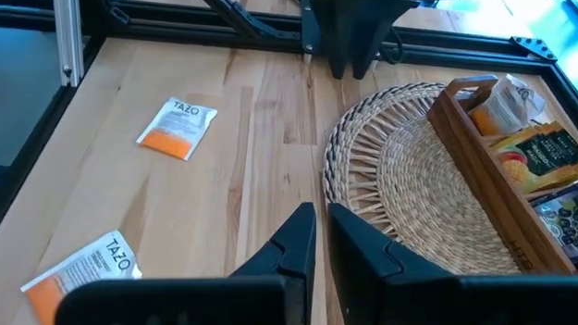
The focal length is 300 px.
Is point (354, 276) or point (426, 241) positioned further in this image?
point (426, 241)

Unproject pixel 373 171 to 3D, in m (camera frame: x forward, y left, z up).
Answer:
(0.360, -0.102, -0.011)

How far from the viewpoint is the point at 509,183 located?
306 millimetres

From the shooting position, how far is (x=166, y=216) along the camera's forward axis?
1.018ft

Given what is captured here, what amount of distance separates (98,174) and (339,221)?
0.33m

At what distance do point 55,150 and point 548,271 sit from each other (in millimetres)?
530

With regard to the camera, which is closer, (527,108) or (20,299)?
(20,299)

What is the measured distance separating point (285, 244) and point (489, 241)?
341 mm

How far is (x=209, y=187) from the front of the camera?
33.3cm

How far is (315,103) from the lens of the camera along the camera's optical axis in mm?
419

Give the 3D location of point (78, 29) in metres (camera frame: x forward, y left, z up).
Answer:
(0.391, 0.272, 0.172)

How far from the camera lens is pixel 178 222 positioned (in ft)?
1.01

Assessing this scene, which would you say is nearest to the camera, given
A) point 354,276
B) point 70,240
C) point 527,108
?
point 354,276

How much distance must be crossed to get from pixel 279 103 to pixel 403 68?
0.721 ft

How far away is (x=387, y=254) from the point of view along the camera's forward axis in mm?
67

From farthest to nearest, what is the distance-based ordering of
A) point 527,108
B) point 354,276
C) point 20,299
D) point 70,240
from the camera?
point 527,108 → point 70,240 → point 20,299 → point 354,276

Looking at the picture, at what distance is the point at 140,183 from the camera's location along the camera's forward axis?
32.7 centimetres

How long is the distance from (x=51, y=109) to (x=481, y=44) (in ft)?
2.17

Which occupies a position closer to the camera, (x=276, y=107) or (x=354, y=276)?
(x=354, y=276)

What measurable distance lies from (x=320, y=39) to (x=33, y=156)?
0.40 meters

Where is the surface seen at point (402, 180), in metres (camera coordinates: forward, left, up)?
(0.356, -0.137, -0.021)

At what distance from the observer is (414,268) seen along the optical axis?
0.06 metres

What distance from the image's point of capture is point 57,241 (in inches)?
11.28
